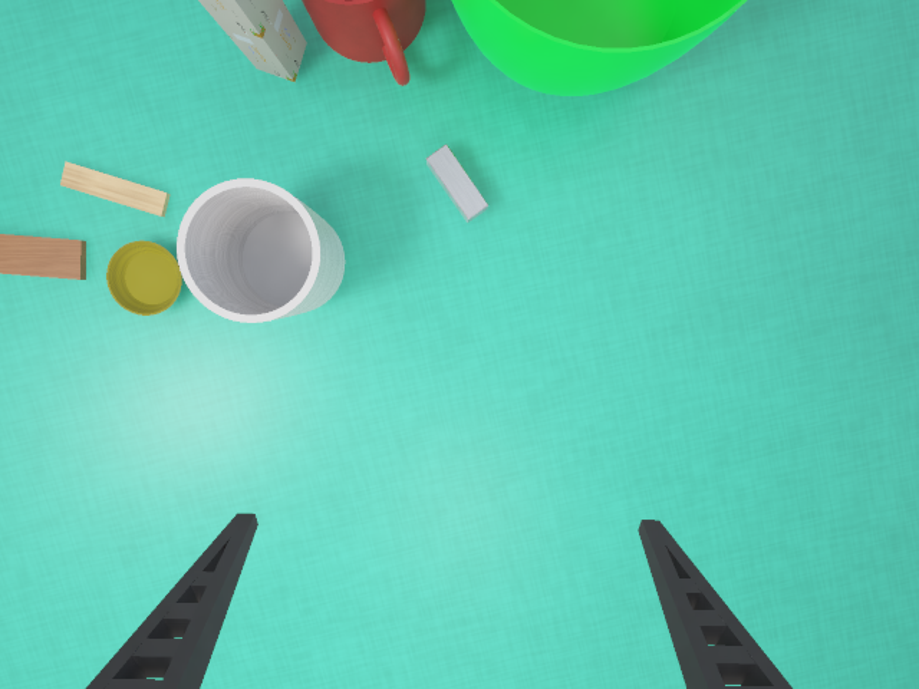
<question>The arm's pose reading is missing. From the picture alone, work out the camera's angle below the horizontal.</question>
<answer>84°.</answer>
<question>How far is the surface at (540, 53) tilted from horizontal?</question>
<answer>87°.</answer>
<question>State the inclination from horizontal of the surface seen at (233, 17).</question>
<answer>90°.</answer>
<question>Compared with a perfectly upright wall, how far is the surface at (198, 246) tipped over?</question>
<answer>1°.</answer>
